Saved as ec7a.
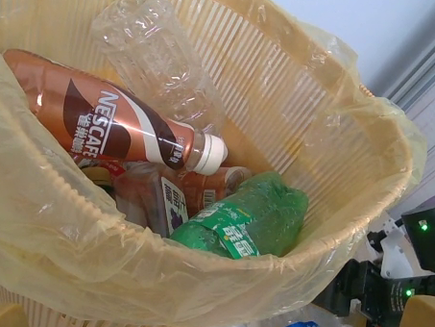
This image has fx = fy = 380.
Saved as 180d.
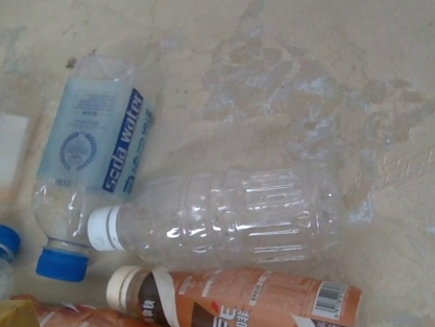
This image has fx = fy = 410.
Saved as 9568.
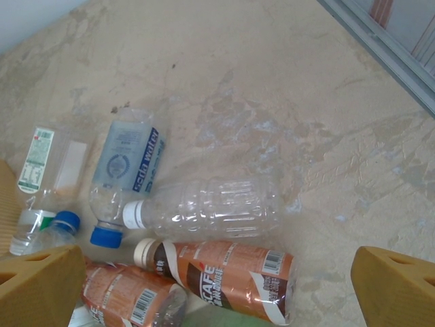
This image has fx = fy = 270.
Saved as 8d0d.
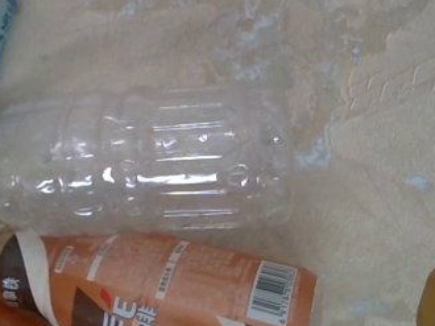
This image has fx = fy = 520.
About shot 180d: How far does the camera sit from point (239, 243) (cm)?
23.5 cm
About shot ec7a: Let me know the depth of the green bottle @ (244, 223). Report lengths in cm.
23.7 cm
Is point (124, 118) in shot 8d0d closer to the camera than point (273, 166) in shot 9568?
Yes
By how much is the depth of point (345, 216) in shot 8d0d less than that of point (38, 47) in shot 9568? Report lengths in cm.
23.9 cm
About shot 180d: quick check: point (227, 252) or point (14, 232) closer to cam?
Point (227, 252)
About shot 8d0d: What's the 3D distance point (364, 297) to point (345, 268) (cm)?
1.4 cm
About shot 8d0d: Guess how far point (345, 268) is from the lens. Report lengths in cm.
25.1 cm
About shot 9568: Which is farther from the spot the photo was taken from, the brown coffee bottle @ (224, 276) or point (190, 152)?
Point (190, 152)
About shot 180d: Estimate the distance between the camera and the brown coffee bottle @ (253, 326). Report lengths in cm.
21.3 cm
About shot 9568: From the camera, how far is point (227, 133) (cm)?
33.5 cm
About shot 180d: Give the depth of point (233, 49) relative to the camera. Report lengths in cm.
33.9 cm
